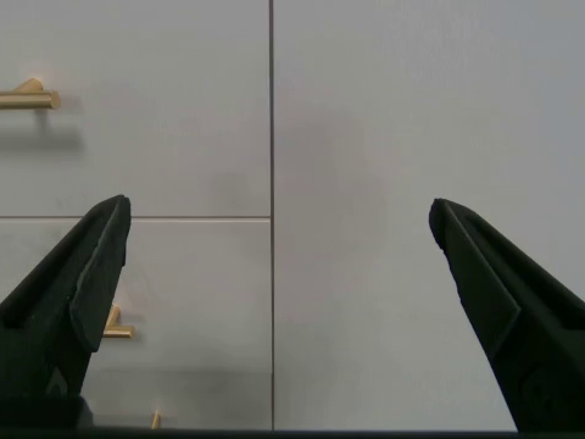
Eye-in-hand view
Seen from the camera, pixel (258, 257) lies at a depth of 37 cm.
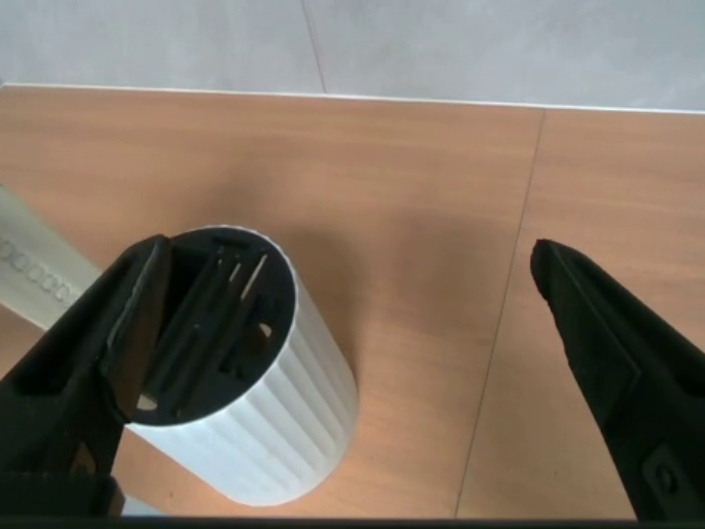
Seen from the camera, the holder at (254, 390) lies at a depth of 27 cm.
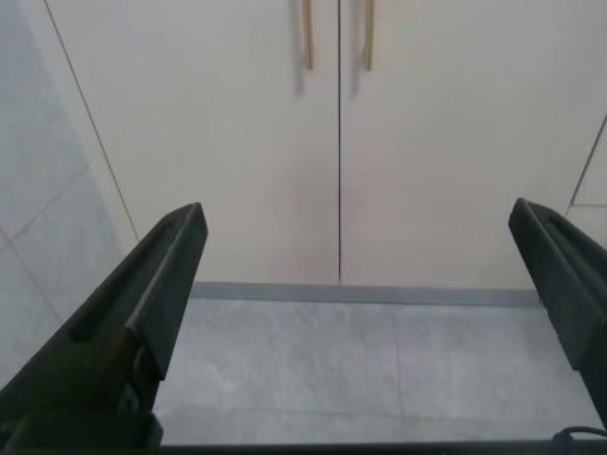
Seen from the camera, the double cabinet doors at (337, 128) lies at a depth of 67 cm.
